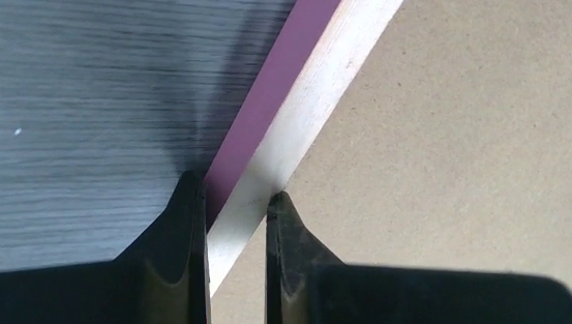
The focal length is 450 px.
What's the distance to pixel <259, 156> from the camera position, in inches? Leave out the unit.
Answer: 5.1
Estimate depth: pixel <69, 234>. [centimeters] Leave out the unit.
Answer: 14.9
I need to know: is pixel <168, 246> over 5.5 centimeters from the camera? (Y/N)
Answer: Y
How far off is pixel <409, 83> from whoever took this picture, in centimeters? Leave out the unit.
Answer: 14.7
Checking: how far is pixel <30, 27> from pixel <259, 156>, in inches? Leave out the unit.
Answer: 2.7
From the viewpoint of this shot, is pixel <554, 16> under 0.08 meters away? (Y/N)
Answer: N
